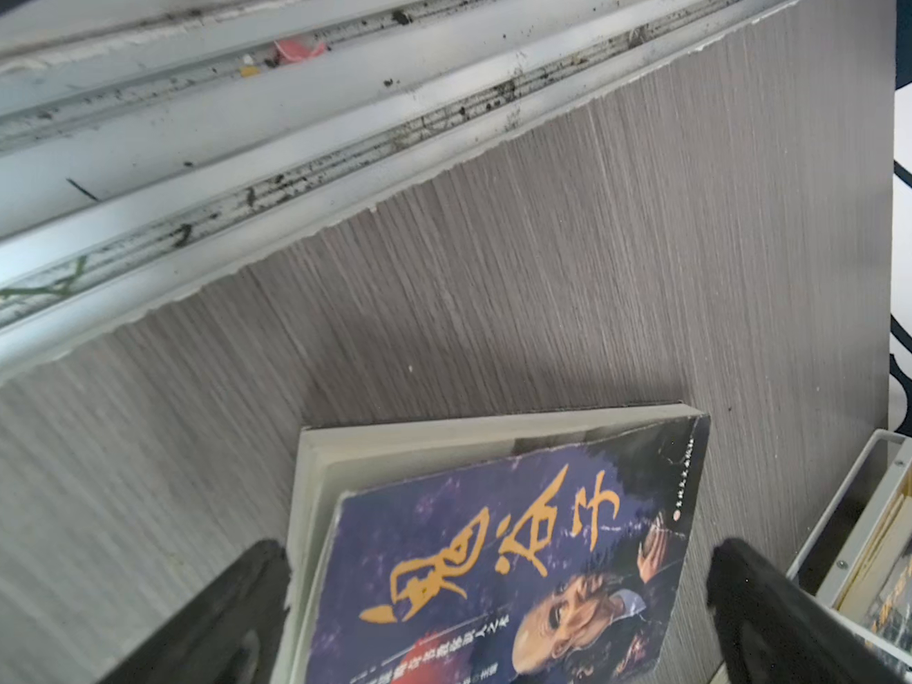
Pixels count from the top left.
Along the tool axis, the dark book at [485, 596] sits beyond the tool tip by 4.7cm.
